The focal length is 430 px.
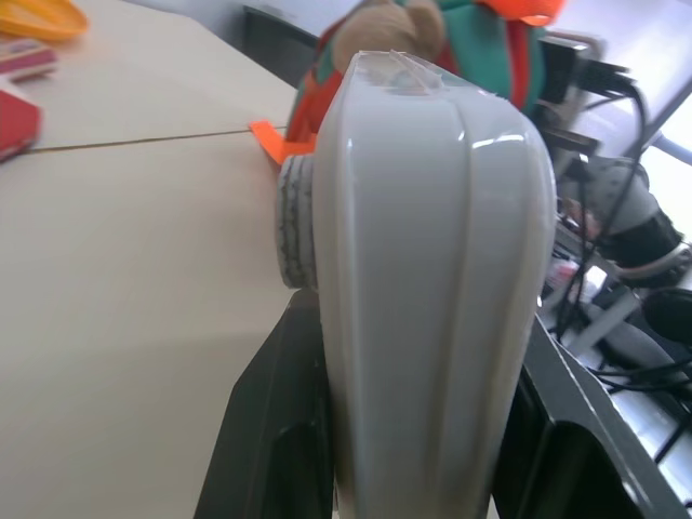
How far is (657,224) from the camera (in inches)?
14.00

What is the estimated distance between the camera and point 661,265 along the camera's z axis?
368mm

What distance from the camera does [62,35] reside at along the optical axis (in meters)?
0.429

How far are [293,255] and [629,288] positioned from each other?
42.7 cm

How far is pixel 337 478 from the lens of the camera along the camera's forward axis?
65 mm

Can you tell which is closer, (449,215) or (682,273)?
(449,215)

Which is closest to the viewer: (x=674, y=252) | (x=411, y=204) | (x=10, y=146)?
(x=411, y=204)

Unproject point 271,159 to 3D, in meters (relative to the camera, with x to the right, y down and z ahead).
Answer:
(-0.073, -0.101, 0.422)

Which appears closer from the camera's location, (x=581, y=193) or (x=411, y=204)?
(x=411, y=204)

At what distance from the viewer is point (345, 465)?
0.063 meters

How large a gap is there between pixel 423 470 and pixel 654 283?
41.4 cm

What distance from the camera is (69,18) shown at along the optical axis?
0.462m

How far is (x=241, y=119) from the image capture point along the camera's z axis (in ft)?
1.505

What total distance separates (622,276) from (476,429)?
404 mm

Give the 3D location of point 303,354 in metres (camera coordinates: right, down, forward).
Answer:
(-0.007, 0.014, 0.066)

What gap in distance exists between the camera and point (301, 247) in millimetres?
66

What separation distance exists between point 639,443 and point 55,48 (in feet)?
1.639

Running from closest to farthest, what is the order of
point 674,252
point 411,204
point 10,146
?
point 411,204 → point 10,146 → point 674,252

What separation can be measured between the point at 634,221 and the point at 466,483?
37.1 cm

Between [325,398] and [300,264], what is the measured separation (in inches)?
0.80

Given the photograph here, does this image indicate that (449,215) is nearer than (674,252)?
Yes

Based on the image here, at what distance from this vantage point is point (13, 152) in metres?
0.260

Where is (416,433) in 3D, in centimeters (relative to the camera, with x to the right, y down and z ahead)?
(1.0, 2.4, 5.9)
